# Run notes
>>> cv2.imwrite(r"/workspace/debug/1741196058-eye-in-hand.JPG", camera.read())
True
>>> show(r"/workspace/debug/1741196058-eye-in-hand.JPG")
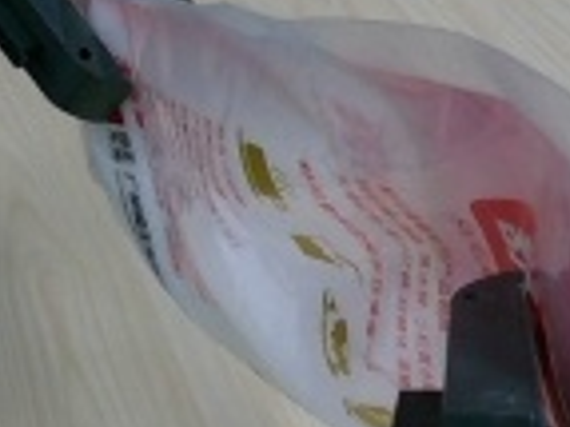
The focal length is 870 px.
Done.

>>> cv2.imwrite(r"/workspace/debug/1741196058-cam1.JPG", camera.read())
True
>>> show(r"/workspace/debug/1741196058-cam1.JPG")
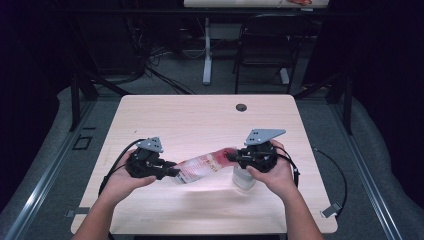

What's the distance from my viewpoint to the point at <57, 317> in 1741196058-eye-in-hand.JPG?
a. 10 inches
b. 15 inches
b. 15 inches

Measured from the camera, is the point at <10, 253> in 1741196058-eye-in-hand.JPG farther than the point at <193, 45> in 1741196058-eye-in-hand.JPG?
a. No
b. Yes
b. Yes

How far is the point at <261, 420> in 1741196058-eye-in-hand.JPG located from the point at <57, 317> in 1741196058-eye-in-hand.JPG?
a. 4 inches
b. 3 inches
a. 4 inches

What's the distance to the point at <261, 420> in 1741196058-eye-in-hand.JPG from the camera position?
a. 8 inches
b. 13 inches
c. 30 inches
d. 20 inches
b. 13 inches

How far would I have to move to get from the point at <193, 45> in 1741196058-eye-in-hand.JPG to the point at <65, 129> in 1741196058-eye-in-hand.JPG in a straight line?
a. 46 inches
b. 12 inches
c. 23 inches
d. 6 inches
b. 12 inches

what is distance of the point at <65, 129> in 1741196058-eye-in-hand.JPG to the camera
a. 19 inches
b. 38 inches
a. 19 inches

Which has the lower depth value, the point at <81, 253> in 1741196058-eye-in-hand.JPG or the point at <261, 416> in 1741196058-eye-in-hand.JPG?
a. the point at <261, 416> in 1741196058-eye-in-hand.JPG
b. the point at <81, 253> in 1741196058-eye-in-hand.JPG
a. the point at <261, 416> in 1741196058-eye-in-hand.JPG

